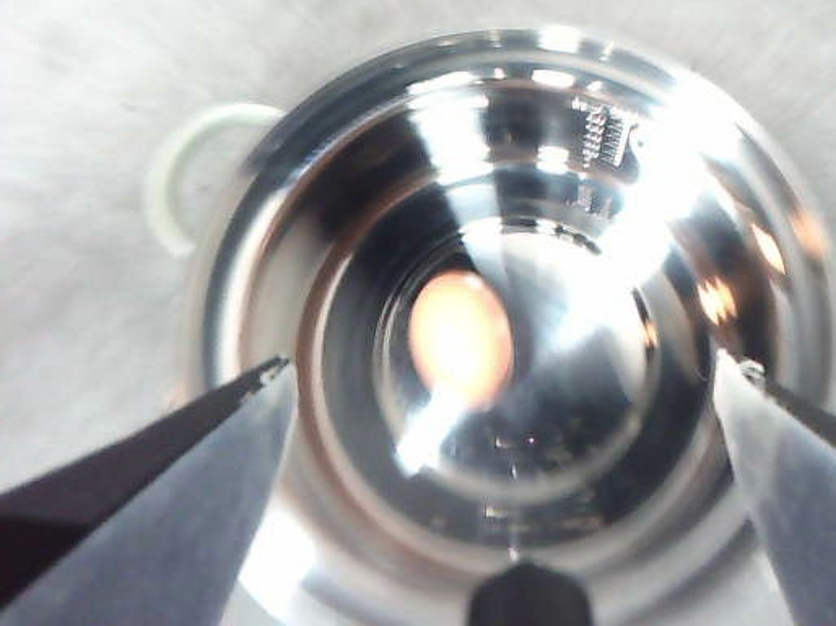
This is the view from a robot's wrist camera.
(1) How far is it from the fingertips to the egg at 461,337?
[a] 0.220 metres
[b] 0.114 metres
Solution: [a] 0.220 metres
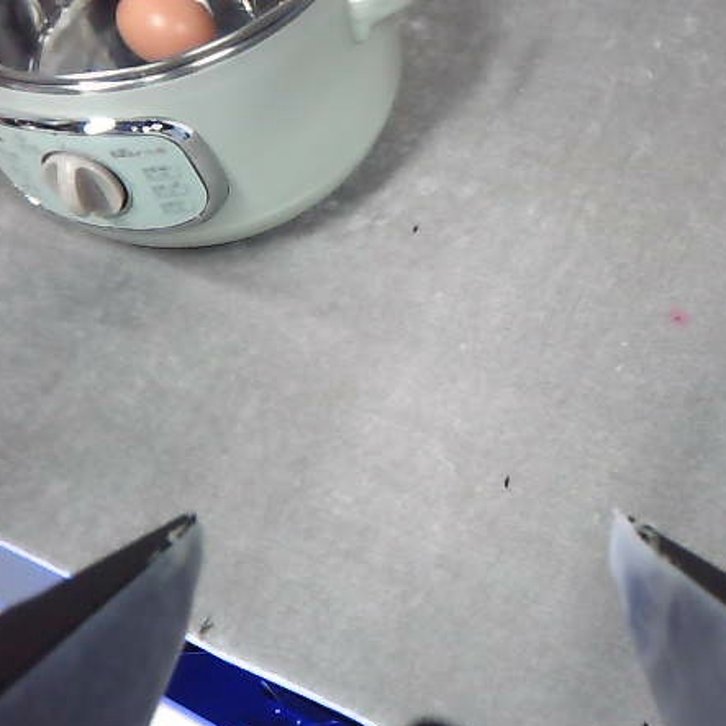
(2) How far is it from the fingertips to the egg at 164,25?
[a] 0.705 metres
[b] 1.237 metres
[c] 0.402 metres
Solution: [c] 0.402 metres
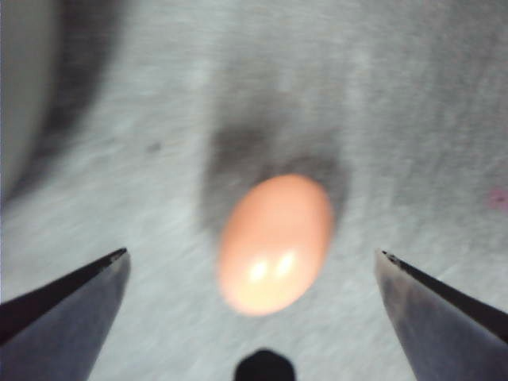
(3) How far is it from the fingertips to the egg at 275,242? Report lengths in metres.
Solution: 0.017 metres
